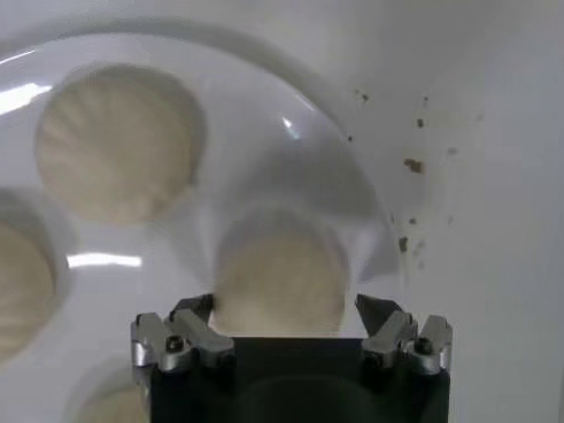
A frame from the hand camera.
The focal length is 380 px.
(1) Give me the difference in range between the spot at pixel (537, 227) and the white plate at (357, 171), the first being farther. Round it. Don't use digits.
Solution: Two inches.
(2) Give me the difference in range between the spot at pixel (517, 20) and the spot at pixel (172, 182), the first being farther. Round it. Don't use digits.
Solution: Two inches.
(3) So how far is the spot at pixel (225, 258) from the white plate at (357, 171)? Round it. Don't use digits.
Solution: Four inches.
